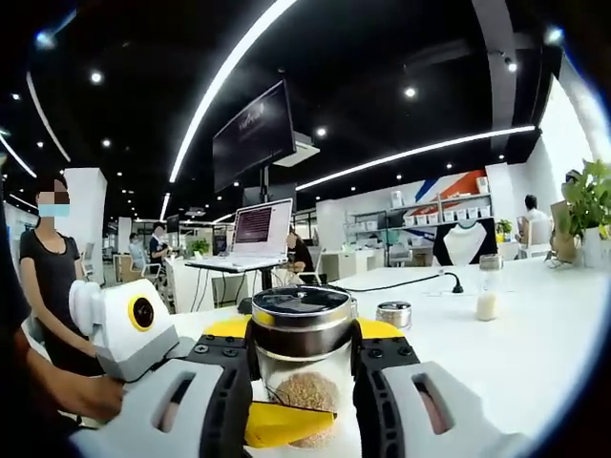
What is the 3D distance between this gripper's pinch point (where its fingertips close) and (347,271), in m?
3.513

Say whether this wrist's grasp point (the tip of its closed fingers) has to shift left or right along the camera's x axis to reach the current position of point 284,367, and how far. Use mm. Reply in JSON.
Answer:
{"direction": "left", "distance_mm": 21}

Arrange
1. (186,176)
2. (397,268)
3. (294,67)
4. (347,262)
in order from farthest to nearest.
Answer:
(186,176), (347,262), (294,67), (397,268)

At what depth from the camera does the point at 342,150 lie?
411.9 cm

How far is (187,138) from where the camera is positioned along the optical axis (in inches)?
95.96

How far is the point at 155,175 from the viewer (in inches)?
160.46

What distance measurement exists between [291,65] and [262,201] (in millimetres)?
2180

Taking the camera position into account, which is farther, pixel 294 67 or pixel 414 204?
pixel 414 204

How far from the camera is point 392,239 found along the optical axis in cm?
365.3

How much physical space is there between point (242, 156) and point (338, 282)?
69.8 cm

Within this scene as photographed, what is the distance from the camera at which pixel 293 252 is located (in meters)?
2.630

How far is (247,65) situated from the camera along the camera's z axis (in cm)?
184.6

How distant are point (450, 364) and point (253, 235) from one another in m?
0.835

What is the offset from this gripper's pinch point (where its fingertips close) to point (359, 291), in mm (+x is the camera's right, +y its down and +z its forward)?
(178, 157, 513)

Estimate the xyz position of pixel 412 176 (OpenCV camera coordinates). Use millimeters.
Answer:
(3108, -1501, 4994)

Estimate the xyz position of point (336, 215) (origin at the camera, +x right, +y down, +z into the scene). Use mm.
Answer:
(1027, -425, 6217)

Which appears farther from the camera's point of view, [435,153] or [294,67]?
[435,153]

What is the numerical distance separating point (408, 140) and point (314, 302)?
4469 millimetres

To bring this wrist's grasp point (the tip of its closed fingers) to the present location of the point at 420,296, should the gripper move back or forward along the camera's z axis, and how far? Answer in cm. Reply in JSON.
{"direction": "forward", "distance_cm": 36.0}

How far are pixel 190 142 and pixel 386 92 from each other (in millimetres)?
3062

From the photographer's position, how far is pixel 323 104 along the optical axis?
2.717 m

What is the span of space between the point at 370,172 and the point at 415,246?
2338 millimetres

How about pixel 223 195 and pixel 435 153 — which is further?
pixel 223 195

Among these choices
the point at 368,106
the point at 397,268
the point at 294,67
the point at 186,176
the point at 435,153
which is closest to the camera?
the point at 397,268

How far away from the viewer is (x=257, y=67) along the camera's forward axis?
1.909 meters

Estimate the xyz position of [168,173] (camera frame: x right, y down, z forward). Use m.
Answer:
(-3.412, -1.408, 4.134)

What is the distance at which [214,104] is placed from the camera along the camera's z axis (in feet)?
8.061
